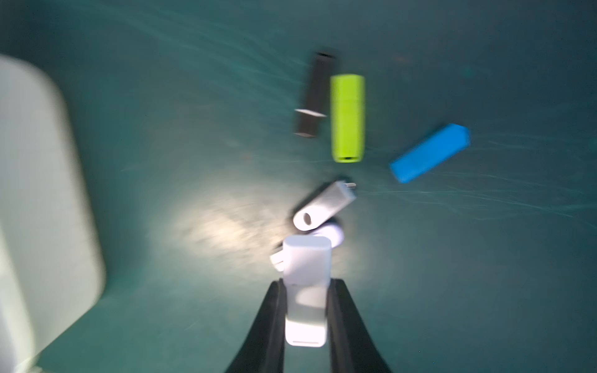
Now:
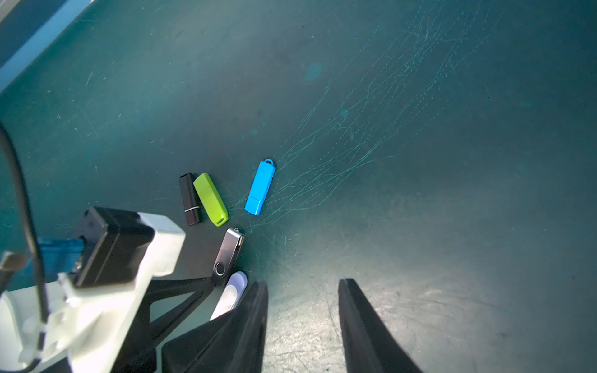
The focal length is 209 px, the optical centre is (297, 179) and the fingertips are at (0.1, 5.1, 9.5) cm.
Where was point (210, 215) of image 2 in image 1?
[336, 142]
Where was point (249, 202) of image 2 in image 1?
[402, 162]
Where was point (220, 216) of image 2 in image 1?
[351, 153]
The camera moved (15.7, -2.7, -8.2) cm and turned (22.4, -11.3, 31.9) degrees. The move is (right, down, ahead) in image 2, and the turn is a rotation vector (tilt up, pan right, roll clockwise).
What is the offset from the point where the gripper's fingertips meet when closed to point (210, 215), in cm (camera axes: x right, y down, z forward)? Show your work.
Same point in image 1: (336, 142)
Lens distortion: small
Without the rotation = (336, 142) rotated by (-22.4, 11.3, -31.9) degrees = (374, 193)
Shift in x = 374 - 210 = 164 px
Pixels from centre = 374 - 297 = 77 px
Depth = (focal length · move right - pixels from centre · move ahead) / shift = (209 · 15.7 - 77 · (-8.2)) / 164 = (3281.3 - (-631.4)) / 164 = 3912.7 / 164 = 23.9 cm
Right of the camera ≈ -9.9 cm
Down from the camera ≈ 3.9 cm
From the fingertips = (right, down, depth) - fingertips = (-9.9, 3.9, 23.9) - (0.1, 5.1, 9.5) = (-10.0, -1.2, 14.4) cm
If I closed now, would that point be between the fingertips? no
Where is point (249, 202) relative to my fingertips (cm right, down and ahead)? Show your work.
Same point in image 1: (402, 162)
Lens distortion: small
Without the rotation = (402, 162) rotated by (-22.4, 11.3, -31.9) degrees = (451, 172)
Shift in x = 451 - 249 = 202 px
Pixels from centre = 451 - 297 = 154 px
Depth = (focal length · move right - pixels from centre · move ahead) / shift = (209 · 15.7 - 154 · (-8.2)) / 202 = (3281.3 - (-1262.8)) / 202 = 4544.1 / 202 = 22.5 cm
Right of the camera = (x - centre x) · depth / focal length = (249 - 297) · 22.5 / 209 = -5.2 cm
Down from the camera = (y - centre y) · depth / focal length = (202 - 179) · 22.5 / 209 = 2.5 cm
From the fingertips = (right, down, depth) - fingertips = (-5.2, 2.5, 22.5) - (0.1, 5.1, 9.5) = (-5.3, -2.6, 13.0) cm
If I closed now, would that point be between the fingertips? no
